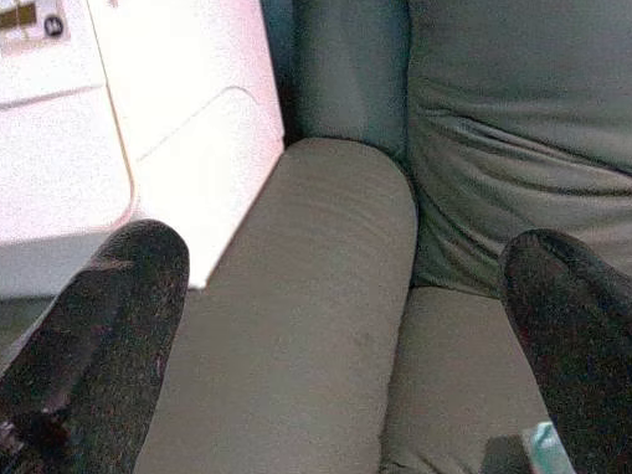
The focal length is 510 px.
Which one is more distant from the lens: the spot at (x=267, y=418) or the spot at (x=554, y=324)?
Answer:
spot at (x=267, y=418)
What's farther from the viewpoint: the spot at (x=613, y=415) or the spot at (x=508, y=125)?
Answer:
spot at (x=508, y=125)
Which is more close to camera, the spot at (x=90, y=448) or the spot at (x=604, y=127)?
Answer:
spot at (x=90, y=448)
